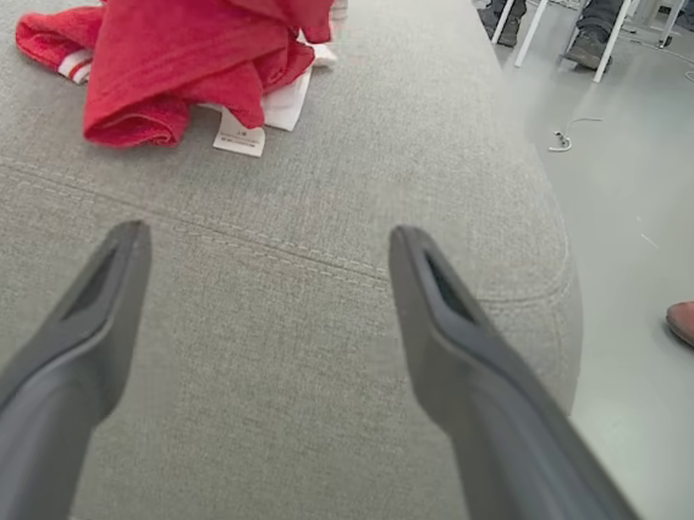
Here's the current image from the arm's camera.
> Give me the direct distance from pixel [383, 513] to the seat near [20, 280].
21.2 centimeters
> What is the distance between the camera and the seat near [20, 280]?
26.7 centimeters
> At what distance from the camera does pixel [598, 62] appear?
212.1 centimeters
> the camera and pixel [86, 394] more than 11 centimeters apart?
No
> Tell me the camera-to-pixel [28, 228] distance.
26.4 centimeters
